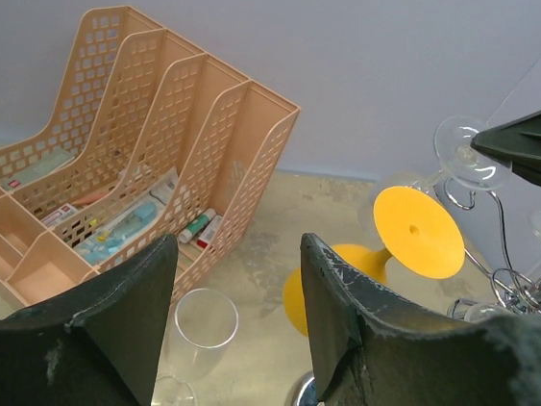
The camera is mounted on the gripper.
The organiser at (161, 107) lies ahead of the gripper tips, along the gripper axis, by 13.3 inches.
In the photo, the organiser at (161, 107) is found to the left of the gripper.
